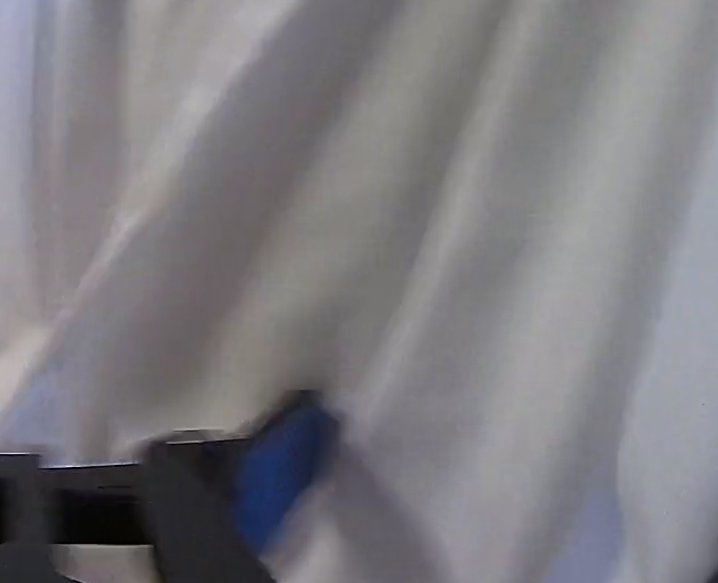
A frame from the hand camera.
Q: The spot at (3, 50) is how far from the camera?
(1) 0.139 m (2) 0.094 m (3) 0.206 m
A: 3
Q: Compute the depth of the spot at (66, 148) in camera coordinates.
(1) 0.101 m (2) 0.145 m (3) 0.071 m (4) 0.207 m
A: 4
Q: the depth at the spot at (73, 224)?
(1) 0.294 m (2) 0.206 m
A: 2
